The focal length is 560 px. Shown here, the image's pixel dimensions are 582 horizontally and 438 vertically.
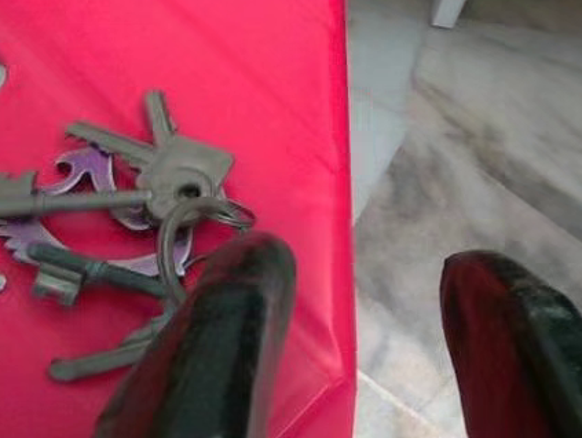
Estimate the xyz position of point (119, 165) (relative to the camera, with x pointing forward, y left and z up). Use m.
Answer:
(0.171, 0.051, 0.016)

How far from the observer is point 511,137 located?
2.660 feet

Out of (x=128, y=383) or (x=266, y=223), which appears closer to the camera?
(x=128, y=383)

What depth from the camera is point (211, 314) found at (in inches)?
2.68

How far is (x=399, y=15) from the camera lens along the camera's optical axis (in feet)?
2.991

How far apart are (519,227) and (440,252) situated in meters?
0.127

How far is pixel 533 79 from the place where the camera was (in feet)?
2.872

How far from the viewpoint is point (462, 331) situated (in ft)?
0.298

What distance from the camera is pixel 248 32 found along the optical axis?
0.206 m

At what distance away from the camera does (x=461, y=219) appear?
727mm

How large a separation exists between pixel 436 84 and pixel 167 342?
0.845 metres

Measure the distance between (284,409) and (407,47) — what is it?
0.829 m

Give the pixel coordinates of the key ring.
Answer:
(185, 221)

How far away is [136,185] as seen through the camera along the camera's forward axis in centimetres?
16.0

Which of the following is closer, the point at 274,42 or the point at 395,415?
the point at 274,42

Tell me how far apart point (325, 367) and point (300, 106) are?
0.297 feet

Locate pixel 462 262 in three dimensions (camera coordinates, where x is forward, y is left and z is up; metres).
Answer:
(0.097, -0.031, -0.008)

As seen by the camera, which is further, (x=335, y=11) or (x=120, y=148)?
(x=335, y=11)
